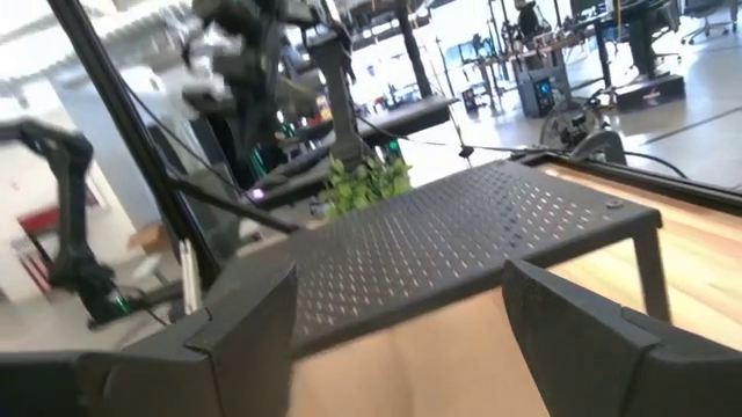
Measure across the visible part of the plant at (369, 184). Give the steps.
Physical size ≈ 13.3 cm
Endpoints: (328, 187), (410, 183)
Size in pixels = √((410 - 328)² + (187 - 183)²) = 82 px
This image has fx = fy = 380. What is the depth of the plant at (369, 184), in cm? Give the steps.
Distance = focal length × physical size / size in pixels = 380 × 13.3 / 82 = 61.6 cm
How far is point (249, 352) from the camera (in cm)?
7.1
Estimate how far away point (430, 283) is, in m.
0.230
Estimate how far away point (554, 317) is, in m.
0.082
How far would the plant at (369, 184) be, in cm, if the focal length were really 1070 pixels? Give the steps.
Distance = focal length × physical size / size in pixels = 1070 × 13.3 / 82 = 173.5 cm
